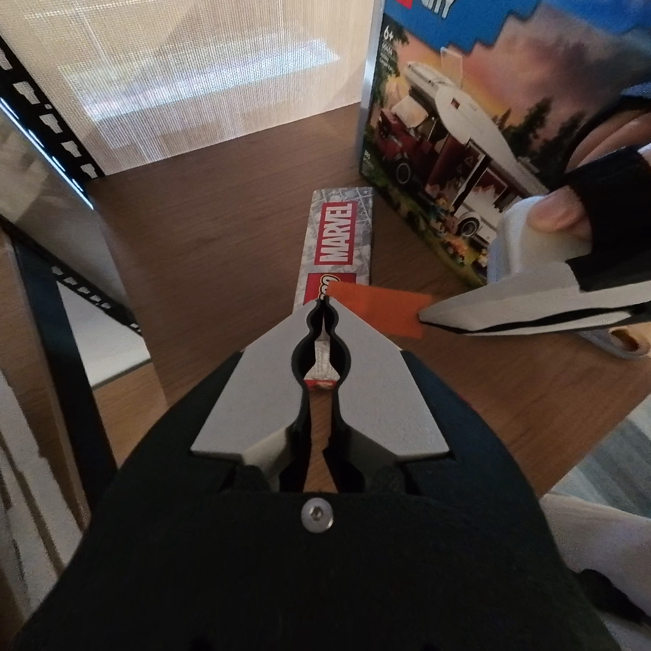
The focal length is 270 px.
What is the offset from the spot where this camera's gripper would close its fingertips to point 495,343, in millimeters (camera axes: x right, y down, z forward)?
(199, 36, 165)

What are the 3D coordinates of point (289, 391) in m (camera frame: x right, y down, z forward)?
(-0.011, 0.020, 0.080)

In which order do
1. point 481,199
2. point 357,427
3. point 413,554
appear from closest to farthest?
point 413,554 → point 357,427 → point 481,199

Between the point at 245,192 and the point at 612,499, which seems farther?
the point at 612,499

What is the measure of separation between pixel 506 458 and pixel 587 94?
24.9cm

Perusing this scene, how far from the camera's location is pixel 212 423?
0.072 m

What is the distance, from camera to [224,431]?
69 mm

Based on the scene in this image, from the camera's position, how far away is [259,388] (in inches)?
3.23

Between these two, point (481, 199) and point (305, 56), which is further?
point (305, 56)

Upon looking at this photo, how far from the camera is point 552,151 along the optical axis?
8.13 inches

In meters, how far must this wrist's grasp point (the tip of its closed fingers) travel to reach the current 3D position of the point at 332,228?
0.085

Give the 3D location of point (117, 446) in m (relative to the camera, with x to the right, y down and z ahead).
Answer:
(-0.559, 0.326, 0.735)

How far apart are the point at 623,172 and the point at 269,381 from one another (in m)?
0.153

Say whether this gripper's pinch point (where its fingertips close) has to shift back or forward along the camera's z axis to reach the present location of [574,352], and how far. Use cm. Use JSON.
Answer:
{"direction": "forward", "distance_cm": 16.5}

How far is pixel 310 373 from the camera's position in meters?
0.220

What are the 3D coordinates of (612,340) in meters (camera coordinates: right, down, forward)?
(0.334, 0.018, 0.318)

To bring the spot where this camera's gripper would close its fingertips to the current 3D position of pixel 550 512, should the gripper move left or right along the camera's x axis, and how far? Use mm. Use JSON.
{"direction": "right", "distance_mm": 300}

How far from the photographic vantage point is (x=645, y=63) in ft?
0.504

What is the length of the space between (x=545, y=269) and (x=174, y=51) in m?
0.458

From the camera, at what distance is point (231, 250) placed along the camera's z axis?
0.348 m

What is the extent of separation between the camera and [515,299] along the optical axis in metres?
0.120

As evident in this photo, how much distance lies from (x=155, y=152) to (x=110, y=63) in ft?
0.327

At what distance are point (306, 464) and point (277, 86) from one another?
51.7 centimetres

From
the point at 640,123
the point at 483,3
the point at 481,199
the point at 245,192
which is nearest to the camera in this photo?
the point at 640,123

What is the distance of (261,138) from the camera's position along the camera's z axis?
1.451 ft

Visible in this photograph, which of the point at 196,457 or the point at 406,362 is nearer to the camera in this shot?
the point at 196,457

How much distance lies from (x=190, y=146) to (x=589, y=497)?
2048 millimetres
